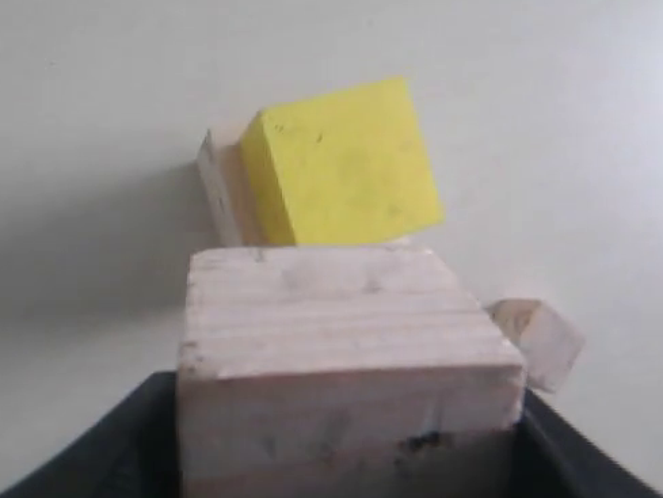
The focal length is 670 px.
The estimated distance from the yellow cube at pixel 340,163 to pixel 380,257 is 126 mm.
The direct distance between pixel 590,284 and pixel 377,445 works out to 383 mm.
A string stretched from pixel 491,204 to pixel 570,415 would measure 145 mm.
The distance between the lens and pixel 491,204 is 423 mm.
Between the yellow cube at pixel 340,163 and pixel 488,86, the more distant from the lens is pixel 488,86.
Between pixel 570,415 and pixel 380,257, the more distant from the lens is pixel 570,415.
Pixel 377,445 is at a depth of 95 mm.
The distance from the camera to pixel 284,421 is 92 mm.
